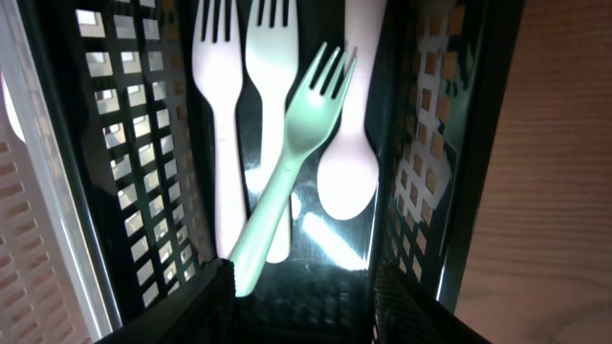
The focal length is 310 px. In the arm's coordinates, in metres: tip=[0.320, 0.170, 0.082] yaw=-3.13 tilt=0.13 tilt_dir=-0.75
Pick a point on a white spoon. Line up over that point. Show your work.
White spoon: at (347, 173)
Going straight down, the gripper lands at: (318, 182)
Error right in the image ≈ 0.016 m
Error up in the image ≈ 0.006 m
Image right, in the arm's axes = (cos(yaw), sin(yaw)) = (cos(-3.13), sin(-3.13)) = (-1.000, -0.012)
Image up, in the arm's axes = (-sin(yaw), cos(yaw)) = (0.012, -1.000)
Move = error right × image right + error up × image up = 0.016 × (-1.000, -0.012) + 0.006 × (0.012, -1.000) = (-0.016, -0.006) m
Target = tip + move = (0.320, 0.170) + (-0.016, -0.006) = (0.304, 0.164) m
Length of the move = √((-0.016)² + (-0.006)²) = 0.017 m
Lined up before the move (within 0.02 m)? 0.017 < 0.02, so yes
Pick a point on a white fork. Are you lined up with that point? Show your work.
White fork: at (271, 53)
Going straight down, the gripper lands at: (318, 182)
Error right in the image ≈ -0.024 m
Error up in the image ≈ 0.068 m
Image right, in the arm's axes = (cos(yaw), sin(yaw)) = (cos(-3.13), sin(-3.13)) = (-1.000, -0.012)
Image up, in the arm's axes = (-sin(yaw), cos(yaw)) = (0.012, -1.000)
Move = error right × image right + error up × image up = -0.024 × (-1.000, -0.012) + 0.068 × (0.012, -1.000) = (0.025, -0.068) m
Target = tip + move = (0.320, 0.170) + (0.025, -0.068) = (0.345, 0.102) m
Length of the move = √(0.025² + (-0.068)²) = 0.072 m
Lined up (within 0.02 m)? 0.072 ≥ 0.02, so no
